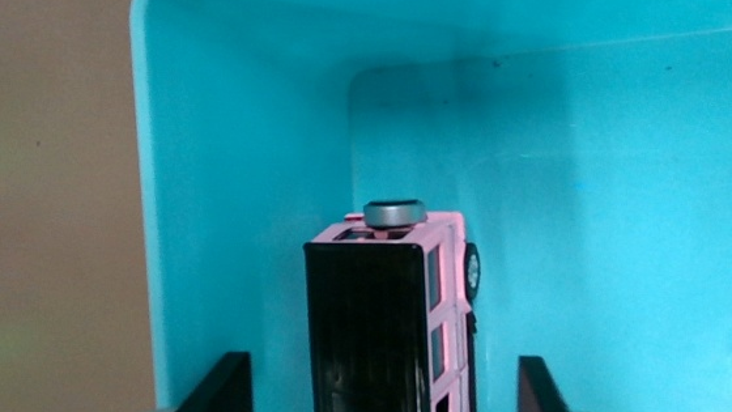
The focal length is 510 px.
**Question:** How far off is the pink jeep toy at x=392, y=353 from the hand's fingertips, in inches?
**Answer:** Approximately 0.5 inches.

